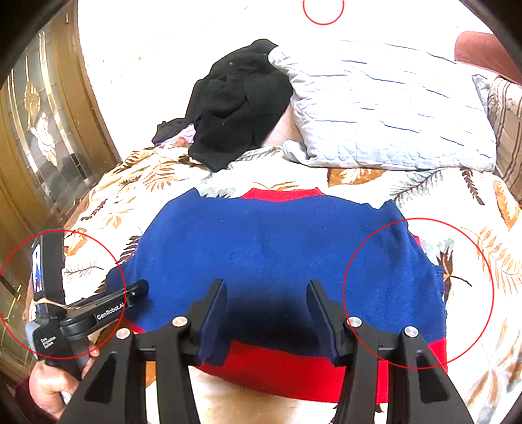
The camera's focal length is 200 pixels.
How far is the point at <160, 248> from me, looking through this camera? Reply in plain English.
Approximately 26 centimeters.
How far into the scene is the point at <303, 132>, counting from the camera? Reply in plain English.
Estimated at 37 centimeters.
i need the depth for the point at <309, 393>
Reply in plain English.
It's about 13 centimeters away.
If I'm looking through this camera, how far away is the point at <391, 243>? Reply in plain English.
It's roughly 20 centimeters from the lens.
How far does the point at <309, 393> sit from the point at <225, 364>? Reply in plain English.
~8 centimeters
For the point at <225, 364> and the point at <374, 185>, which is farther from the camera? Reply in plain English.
It's the point at <374, 185>.
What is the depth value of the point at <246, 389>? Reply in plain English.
Looks like 14 centimeters.
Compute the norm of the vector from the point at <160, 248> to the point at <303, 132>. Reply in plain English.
About 33 centimeters.
